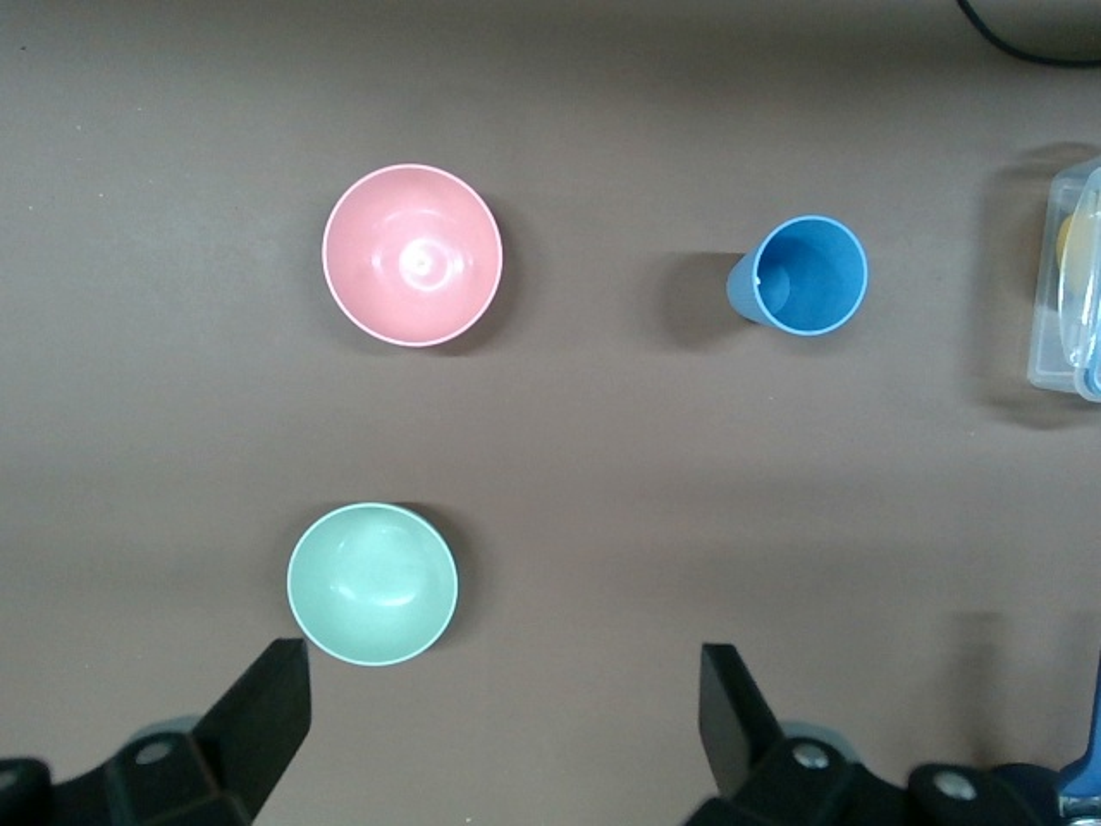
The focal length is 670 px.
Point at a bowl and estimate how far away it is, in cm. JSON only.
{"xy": [372, 584], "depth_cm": 58.0}
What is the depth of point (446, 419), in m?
0.568
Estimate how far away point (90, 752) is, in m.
0.587
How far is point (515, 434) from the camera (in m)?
0.572
